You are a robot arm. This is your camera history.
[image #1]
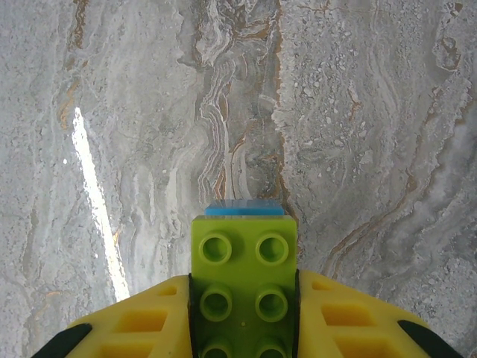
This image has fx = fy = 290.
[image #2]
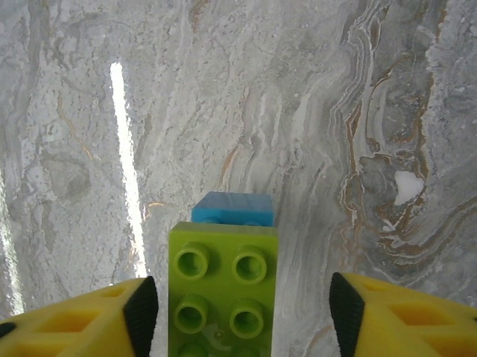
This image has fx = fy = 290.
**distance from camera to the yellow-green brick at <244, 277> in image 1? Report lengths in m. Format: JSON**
{"answer_m": 0.081}

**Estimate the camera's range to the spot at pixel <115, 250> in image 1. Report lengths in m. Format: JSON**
{"answer_m": 0.194}

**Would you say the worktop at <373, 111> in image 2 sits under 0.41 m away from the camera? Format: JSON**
{"answer": true}

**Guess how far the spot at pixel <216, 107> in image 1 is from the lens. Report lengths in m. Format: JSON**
{"answer_m": 0.191}

